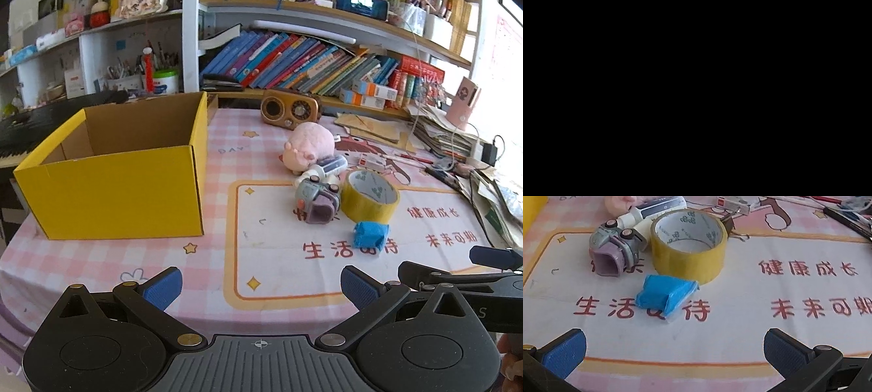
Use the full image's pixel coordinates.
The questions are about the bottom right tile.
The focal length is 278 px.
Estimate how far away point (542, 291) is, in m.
0.286
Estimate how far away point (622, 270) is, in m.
0.293
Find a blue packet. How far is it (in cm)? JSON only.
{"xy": [666, 294], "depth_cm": 24.7}
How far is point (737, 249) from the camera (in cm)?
33.8
